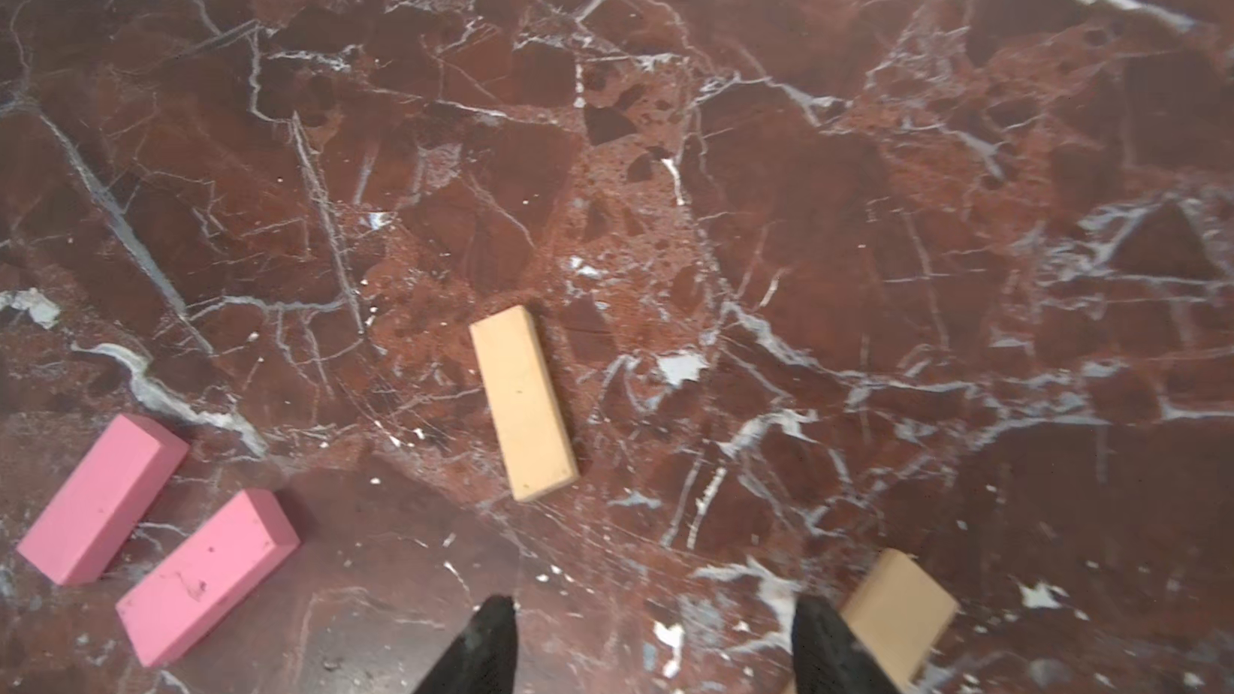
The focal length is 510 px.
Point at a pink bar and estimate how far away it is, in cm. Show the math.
Pixel: (73, 540)
Endpoints: (70, 476), (136, 524)
Size in the image = √((136 − 70)² + (524 − 476)²) = 82 px
Actual size ≈ 3.4 cm
Distance from the camera = focal length × actual size / size in the image = 510 × 3.4 / 82 = 21.1 cm
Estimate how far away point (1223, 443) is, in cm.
20.1
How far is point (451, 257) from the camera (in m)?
0.254
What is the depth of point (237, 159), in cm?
28.4
